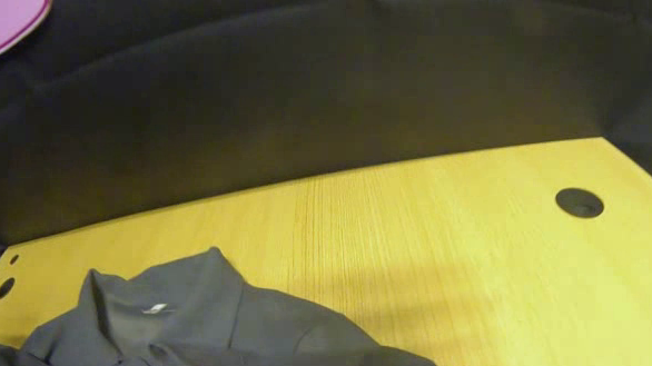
[INFO] real distance point column 89, row 318 to point column 613, row 61: 27 inches
[INFO] real distance point column 159, row 275 to point column 585, row 172: 20 inches
[INFO] real distance point column 299, row 287 to point column 218, row 118: 9 inches
[INFO] point column 89, row 318 vs point column 580, row 125 farther: point column 580, row 125
[INFO] depth at point column 299, row 287: 12 inches
